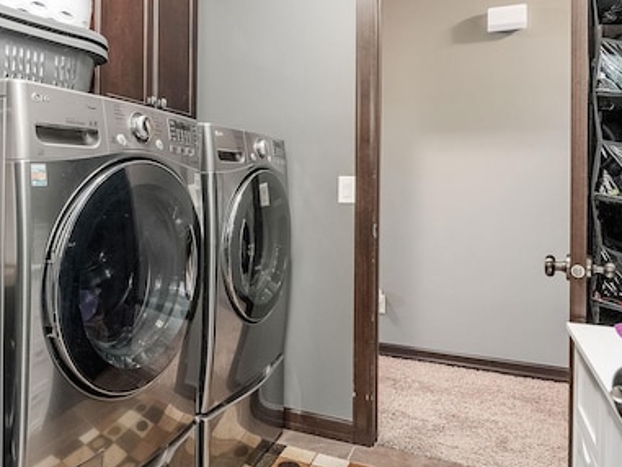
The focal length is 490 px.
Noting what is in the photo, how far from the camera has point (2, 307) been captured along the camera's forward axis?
0.99 meters

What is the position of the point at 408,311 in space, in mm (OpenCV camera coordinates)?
(634, 500, 3374)

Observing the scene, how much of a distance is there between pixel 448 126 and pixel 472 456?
6.22 feet

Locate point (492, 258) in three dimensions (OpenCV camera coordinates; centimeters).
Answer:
(110, 14, 315)

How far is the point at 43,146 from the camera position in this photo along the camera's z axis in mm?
995

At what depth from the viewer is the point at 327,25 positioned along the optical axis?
221 cm

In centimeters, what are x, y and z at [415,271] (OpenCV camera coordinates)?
(67, 24, 334)

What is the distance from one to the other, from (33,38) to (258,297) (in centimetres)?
120

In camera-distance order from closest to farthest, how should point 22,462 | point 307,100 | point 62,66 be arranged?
point 22,462 < point 62,66 < point 307,100

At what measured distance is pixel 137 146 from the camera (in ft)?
4.14

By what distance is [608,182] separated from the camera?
1452 millimetres

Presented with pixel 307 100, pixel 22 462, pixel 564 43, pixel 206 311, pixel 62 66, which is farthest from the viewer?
pixel 564 43

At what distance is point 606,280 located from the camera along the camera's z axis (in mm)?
1500

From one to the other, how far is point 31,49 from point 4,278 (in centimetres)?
66

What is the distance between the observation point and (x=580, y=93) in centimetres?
124

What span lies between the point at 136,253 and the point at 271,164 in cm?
90

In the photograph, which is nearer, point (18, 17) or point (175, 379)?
point (18, 17)

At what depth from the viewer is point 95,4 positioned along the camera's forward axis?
170 centimetres

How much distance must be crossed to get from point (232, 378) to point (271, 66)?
56.0 inches

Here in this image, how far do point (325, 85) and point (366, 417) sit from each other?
1.50m

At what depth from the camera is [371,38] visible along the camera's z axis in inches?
84.3

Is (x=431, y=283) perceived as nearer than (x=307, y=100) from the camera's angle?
No
